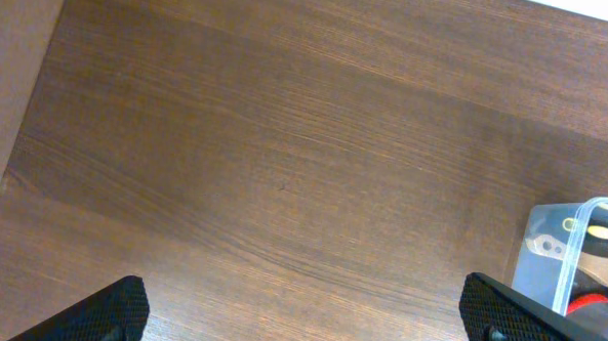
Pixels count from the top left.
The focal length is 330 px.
Along the camera's viewing axis, point (493, 94) is 412 mm out.
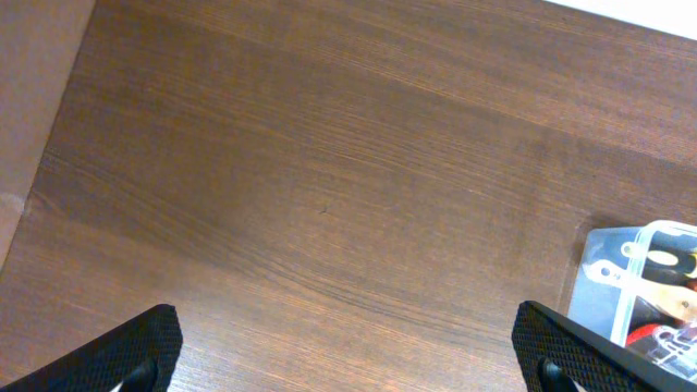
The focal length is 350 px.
Along the camera's viewing axis, point (225, 368) is 413 mm out.
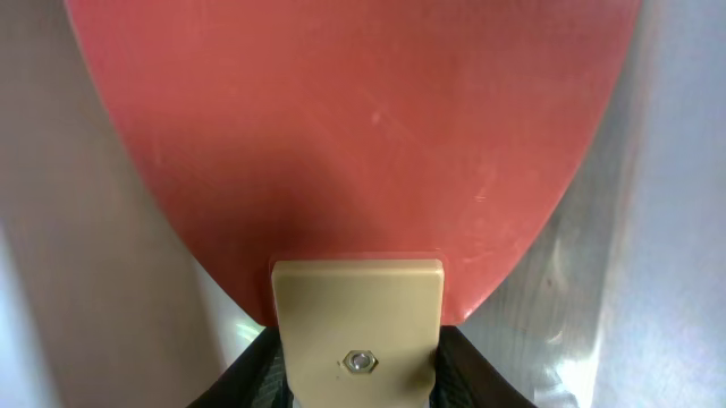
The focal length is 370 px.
Along the camera's viewing axis, point (413, 176) is 81 mm out.
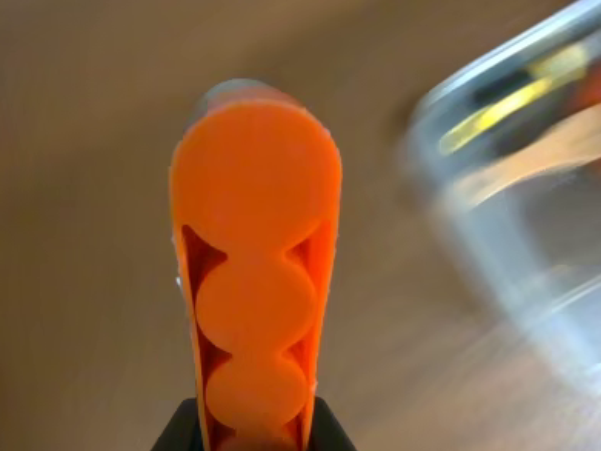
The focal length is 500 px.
Along the camera's viewing axis, point (423, 40) is 365 mm out.
